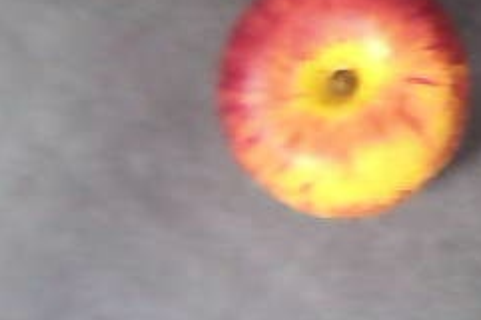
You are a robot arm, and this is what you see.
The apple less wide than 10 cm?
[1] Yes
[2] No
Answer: 1
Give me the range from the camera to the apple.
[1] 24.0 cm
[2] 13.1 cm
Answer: 1
